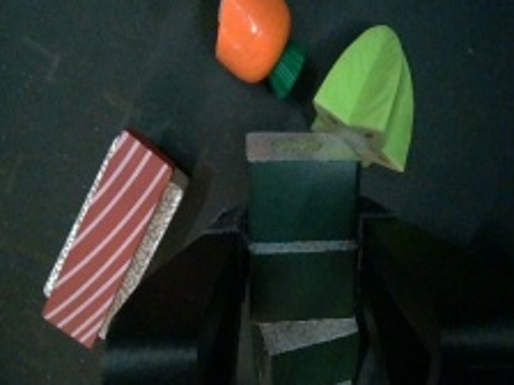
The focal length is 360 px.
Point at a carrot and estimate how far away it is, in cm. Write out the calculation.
Position in the image: (251, 10)
Endpoints: (218, 12), (289, 18)
Size in pixels = sqrt((289 - 218)**2 + (18 - 12)**2) = 71 px
Real size ~ 3.4 cm
Depth = focal length * real size / size in pixels = 360 * 3.4 / 71 = 17.2 cm
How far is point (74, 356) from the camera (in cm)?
19.7
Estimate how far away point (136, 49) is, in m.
0.188
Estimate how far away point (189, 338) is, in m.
0.072
